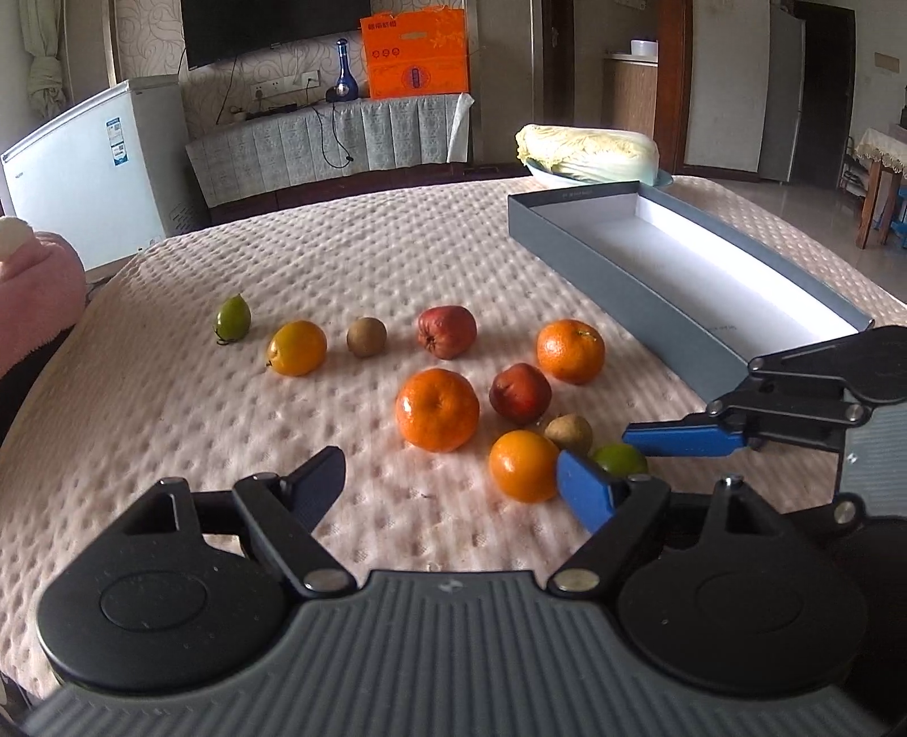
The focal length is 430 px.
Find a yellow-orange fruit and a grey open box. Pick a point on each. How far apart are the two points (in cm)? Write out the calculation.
Yellow-orange fruit: pixel (296, 347), depth ≈ 24.5 cm
Grey open box: pixel (681, 267), depth ≈ 34.1 cm
Gap across the image ≈ 31.2 cm
Depth gap = 34.1 − 24.5 = 9.6 cm
Straight-line distance = √(gap across the image² + depth gap²) = √(31.2² + 9.6²) = 32.6 cm
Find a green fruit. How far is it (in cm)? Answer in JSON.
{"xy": [233, 318], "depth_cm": 28.1}
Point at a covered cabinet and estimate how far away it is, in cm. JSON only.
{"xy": [397, 134], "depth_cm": 157.1}
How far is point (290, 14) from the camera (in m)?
1.37
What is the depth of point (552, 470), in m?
0.17
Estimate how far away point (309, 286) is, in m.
0.35
